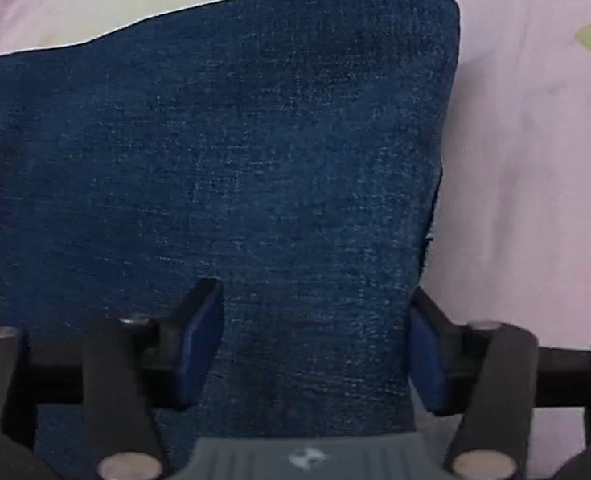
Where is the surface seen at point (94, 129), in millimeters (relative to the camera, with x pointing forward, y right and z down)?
(211, -74, -39)

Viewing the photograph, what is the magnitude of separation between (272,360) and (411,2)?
0.362 ft

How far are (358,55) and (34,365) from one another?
12.7 centimetres

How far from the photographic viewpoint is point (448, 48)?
0.164 meters

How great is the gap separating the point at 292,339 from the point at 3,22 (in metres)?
0.398

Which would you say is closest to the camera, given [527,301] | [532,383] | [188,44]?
[532,383]

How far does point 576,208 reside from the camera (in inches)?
6.71

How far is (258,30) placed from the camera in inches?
7.34

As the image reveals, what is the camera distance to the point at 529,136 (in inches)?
7.40

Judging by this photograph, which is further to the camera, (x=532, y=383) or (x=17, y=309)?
(x=17, y=309)

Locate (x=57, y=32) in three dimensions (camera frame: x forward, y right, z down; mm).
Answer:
(369, -162, -136)

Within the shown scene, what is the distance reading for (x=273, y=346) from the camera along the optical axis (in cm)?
15.1

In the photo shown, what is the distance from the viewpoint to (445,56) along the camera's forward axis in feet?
0.534

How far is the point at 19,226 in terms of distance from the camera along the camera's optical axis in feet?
0.716

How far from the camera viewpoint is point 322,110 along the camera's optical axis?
0.173m

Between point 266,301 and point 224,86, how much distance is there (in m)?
0.074

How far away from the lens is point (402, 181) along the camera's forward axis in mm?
151

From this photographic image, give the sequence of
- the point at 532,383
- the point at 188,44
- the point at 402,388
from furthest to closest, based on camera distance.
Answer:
1. the point at 188,44
2. the point at 402,388
3. the point at 532,383

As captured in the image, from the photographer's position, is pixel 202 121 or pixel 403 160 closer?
pixel 403 160

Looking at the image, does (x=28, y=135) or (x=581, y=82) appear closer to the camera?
(x=581, y=82)

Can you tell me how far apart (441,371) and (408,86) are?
9.4cm

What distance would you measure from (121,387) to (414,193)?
0.307 feet

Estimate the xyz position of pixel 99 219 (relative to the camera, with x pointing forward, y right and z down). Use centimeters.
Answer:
(19.9, -6.7, -0.6)
